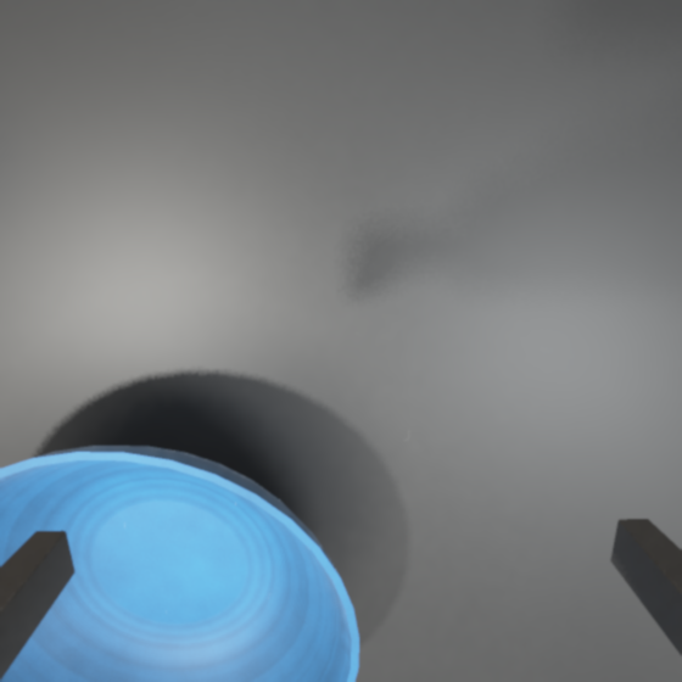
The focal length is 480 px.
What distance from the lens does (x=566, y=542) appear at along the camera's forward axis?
0.22m

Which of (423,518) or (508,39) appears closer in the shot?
(508,39)

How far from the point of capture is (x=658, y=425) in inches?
8.04

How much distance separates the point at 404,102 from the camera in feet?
0.54

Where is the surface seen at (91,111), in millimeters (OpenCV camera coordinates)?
(-86, -79, 165)

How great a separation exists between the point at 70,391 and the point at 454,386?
0.522ft

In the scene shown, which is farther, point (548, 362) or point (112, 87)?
point (548, 362)

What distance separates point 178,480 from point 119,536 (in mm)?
43

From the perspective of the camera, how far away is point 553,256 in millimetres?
182

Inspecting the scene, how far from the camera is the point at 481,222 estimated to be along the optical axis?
17.8 centimetres

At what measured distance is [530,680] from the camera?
0.818ft

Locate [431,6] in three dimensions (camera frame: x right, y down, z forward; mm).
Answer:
(30, -109, 157)

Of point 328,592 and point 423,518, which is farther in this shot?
point 423,518

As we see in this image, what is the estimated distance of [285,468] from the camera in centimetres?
20.9

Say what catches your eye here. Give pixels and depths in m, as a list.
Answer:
- bowl [174,574]: 0.221 m

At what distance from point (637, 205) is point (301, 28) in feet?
0.44

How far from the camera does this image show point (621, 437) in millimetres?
206

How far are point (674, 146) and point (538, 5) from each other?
6.9cm
